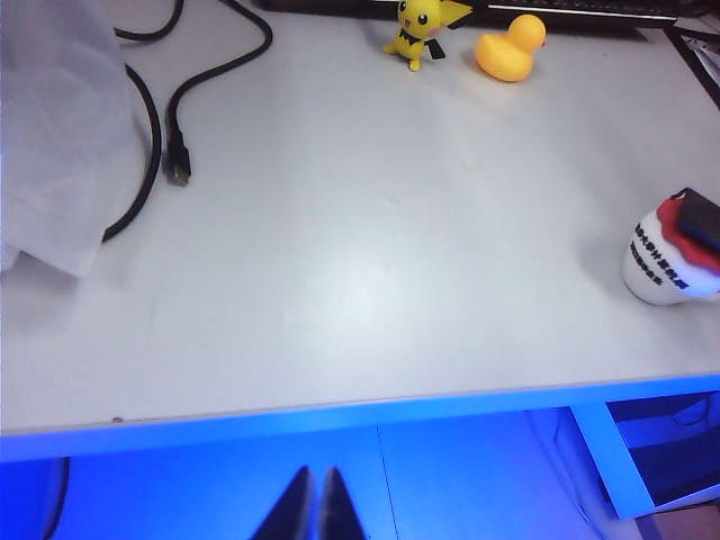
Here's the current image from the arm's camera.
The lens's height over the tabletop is 7.5 inches.
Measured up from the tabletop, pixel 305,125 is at 0.0 inches.
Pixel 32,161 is 1.2 inches above the tabletop.
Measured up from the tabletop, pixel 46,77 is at 1.3 inches.
